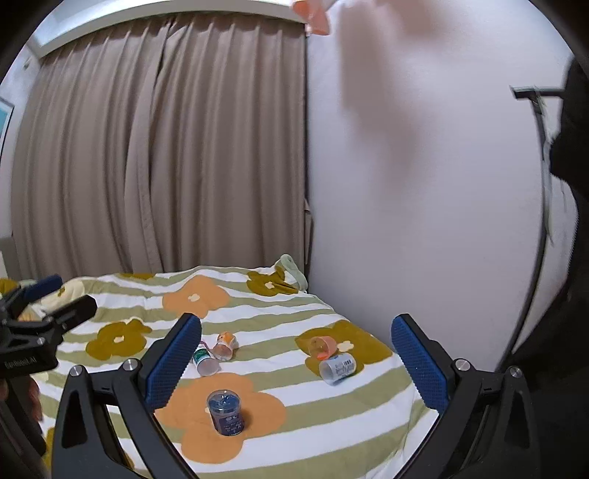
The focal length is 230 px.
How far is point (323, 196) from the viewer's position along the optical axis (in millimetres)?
1179

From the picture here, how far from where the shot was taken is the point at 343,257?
109.4 centimetres

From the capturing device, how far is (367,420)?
0.37m

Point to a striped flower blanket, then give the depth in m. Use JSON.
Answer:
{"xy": [330, 423], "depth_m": 0.371}

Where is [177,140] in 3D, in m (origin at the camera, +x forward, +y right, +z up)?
(0.914, -0.575, 0.534)

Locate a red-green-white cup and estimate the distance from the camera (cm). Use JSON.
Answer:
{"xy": [205, 359], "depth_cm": 51.8}

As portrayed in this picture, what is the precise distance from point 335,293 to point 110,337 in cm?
108.2

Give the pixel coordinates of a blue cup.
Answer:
[226, 413]

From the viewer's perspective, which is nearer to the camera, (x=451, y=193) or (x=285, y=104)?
(x=451, y=193)

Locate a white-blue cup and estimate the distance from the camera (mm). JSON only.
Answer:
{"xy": [337, 367], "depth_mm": 457}

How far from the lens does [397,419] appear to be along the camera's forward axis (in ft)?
1.15

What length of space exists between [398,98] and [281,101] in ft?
2.23

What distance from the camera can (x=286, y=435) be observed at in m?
0.35

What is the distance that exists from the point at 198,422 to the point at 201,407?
5.1 centimetres

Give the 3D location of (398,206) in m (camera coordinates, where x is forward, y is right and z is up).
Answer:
(0.741, 0.370, 0.153)

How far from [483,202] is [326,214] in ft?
2.67

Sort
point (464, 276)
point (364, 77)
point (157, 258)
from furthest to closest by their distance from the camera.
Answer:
1. point (157, 258)
2. point (364, 77)
3. point (464, 276)

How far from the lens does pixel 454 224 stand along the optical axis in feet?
1.80

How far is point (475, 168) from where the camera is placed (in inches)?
17.30

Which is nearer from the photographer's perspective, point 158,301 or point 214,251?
point 158,301

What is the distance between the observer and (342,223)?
3.493 feet

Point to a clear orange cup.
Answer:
(321, 346)
